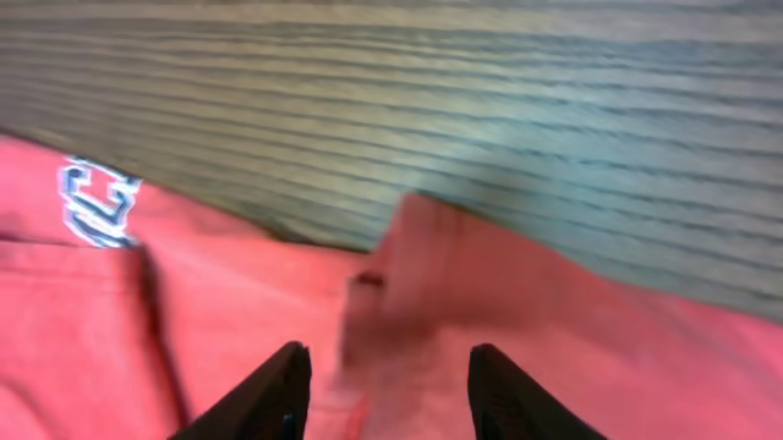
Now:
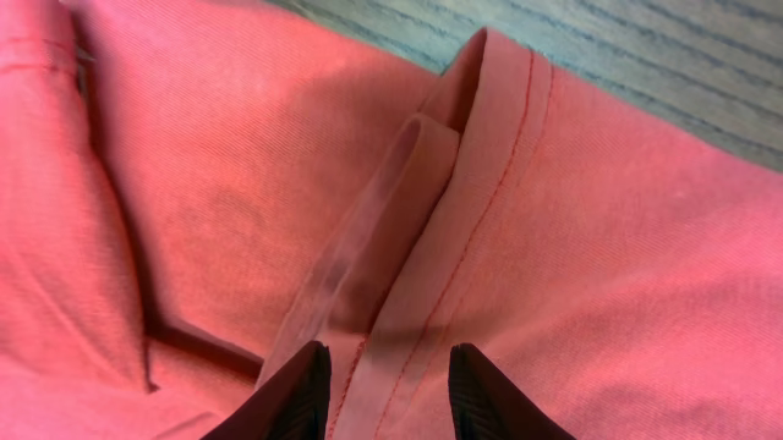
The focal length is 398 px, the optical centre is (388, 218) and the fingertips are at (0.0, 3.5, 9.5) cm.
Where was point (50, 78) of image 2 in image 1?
[123, 299]
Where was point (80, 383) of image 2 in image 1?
out of view
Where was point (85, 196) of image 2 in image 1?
[143, 372]
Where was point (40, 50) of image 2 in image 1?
[118, 283]
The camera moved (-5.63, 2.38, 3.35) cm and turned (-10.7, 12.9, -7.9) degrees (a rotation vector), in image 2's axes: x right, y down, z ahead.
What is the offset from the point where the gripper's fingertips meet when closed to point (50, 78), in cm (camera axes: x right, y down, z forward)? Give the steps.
Match in image 1: (123, 299)
Lens distortion: small
With the camera's turn undone = (123, 299) rotated by (10.7, -12.9, 7.9) degrees = (-32, 181)
Parallax in y = 181 - 78 = 103 px
Pixels from centre = 181 - 218 = -37 px
Depth = (focal length * move down - pixels from centre * move ahead) / parallax = (398 * 2.38 - (-37) * 3.35) / 103 = (947.24 - (-123.95)) / 103 = 1071.19 / 103 = 10.4 cm
Right of the camera = (x - centre x) * depth / focal length = (50 - 388) * 10.4 / 398 = -8.8 cm
Down from the camera = (y - centre y) * depth / focal length = (78 - 218) * 10.4 / 398 = -3.7 cm
From the fingertips = (right, down, depth) - fingertips = (-8.8, -3.7, 10.4) - (0.0, 3.5, 9.5) = (-8.8, -7.2, 0.9) cm
If I closed now, would that point be between the fingertips? no
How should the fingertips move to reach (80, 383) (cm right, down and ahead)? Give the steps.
Match in image 1: out of view, so can't triangulate
Depth ~ 11.2 cm
Right of the camera = (x - centre x) * depth / focal length = (80 - 388) * 11.2 / 398 = -8.7 cm
Down from the camera = (y - centre y) * depth / focal length = (383 - 218) * 11.2 / 398 = 4.6 cm
From the fingertips = (right, down, depth) - fingertips = (-8.7, 4.6, 11.2) - (0.0, 3.5, 9.5) = (-8.7, 1.1, 1.7) cm
If I closed now, would that point be between the fingertips? no
